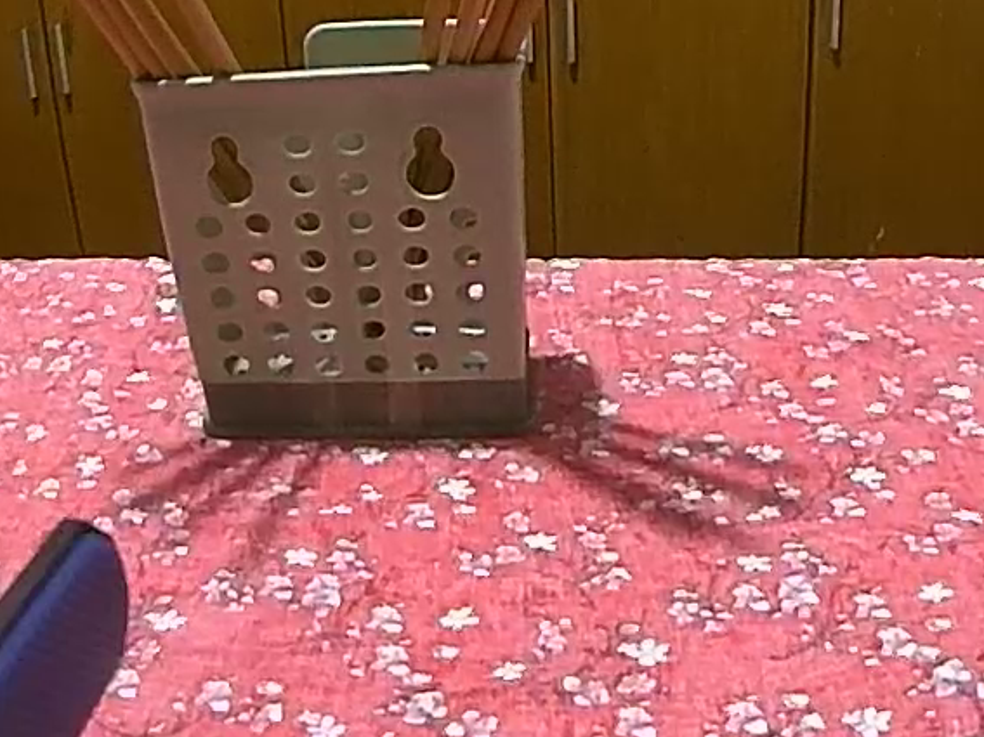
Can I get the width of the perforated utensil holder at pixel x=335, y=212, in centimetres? 12.6 cm.
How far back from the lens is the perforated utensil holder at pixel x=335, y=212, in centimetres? 35.7 cm.
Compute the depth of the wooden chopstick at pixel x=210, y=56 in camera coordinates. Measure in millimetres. 337 mm.
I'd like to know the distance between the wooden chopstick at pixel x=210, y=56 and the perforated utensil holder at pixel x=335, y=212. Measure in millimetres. 68 mm.
